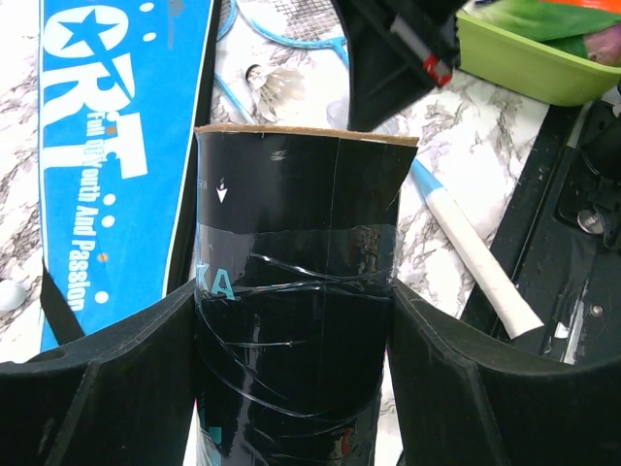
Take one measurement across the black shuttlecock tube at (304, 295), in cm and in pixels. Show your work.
Physical size: about 5.9 cm
Edge pixels: (196, 295), (391, 296)
Size in the image = sqrt((391 - 196)^2 + (296 - 295)^2) = 195 px
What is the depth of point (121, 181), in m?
0.383
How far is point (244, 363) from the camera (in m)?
0.103
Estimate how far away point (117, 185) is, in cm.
38.0
